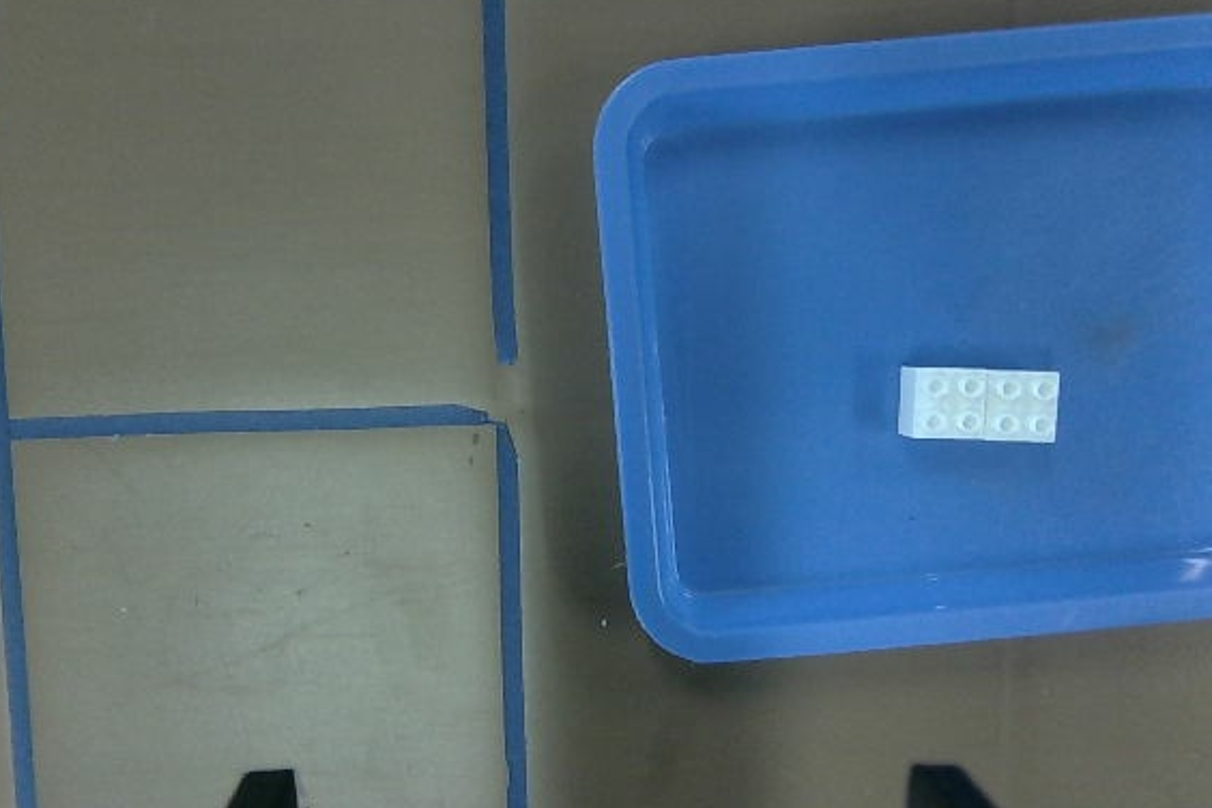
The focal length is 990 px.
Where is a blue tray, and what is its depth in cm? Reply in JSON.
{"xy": [828, 218], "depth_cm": 46.2}
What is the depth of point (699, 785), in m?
0.49
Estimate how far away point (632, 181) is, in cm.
45.5
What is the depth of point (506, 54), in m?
0.46
